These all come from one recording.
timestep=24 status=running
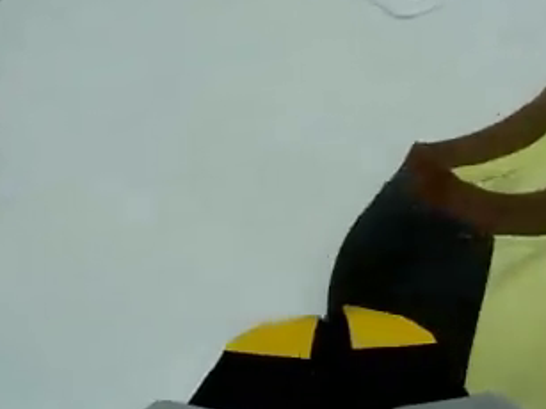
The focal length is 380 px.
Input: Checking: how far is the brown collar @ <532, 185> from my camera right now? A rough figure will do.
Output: Close to 13 cm.
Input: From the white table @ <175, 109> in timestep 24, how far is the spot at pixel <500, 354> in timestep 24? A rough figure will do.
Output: Somewhere around 20 cm.
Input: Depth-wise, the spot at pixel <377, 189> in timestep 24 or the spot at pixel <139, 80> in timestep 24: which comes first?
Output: The spot at pixel <377, 189> in timestep 24, by the look of it.
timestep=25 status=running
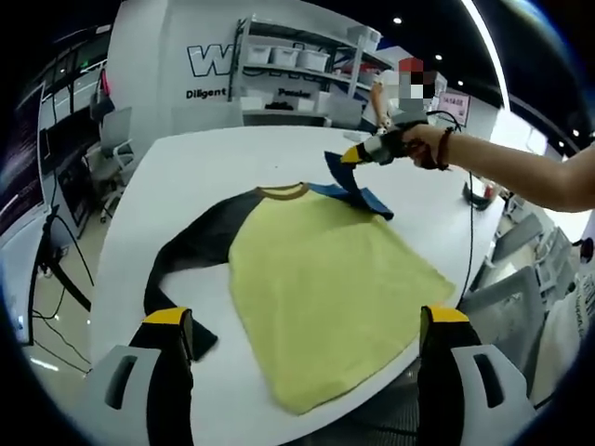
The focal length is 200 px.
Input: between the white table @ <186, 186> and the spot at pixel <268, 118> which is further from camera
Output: Farther: the spot at pixel <268, 118>
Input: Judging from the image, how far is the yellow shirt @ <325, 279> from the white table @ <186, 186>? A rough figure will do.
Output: About 41 cm, straight-line.
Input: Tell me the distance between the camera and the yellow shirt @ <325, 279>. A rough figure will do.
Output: It's 29 cm away.
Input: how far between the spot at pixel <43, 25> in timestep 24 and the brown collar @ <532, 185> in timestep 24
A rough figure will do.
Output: Looks like 48 cm.
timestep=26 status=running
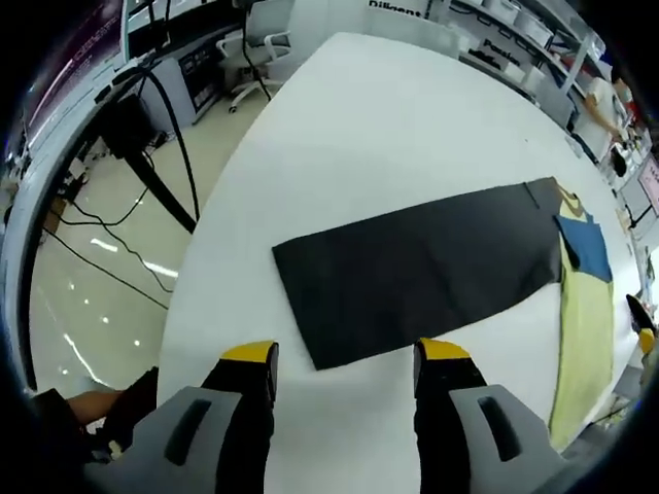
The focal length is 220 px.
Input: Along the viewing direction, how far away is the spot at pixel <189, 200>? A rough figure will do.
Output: I'd estimate 108 cm.
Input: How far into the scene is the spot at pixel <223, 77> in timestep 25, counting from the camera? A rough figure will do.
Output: The depth is 188 cm.
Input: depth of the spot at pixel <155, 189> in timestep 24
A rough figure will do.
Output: The camera is 18 cm from the spot at pixel <155, 189> in timestep 24.
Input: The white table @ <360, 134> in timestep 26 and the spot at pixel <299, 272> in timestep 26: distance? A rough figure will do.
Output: 16 cm or so.
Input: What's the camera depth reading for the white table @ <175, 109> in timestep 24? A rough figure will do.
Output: I'd say 21 cm.
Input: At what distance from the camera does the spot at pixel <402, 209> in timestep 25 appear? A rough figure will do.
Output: 50 cm or so.
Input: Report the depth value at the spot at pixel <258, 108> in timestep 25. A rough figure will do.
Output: Roughly 189 cm.
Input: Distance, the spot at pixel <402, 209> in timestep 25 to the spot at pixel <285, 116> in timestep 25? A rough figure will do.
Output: Just about 243 cm.
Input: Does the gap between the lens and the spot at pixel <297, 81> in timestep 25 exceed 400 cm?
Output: No.
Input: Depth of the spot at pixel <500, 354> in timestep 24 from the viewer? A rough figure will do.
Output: Depth: 10 cm.
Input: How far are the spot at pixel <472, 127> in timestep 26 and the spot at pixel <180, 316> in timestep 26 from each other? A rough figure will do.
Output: Somewhere around 42 cm.
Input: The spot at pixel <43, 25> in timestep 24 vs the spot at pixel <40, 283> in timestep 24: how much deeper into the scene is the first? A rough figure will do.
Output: 18 cm behind.
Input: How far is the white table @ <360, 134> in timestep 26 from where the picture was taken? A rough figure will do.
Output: About 21 cm.
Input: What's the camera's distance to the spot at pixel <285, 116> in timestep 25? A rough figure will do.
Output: It's about 241 cm away.
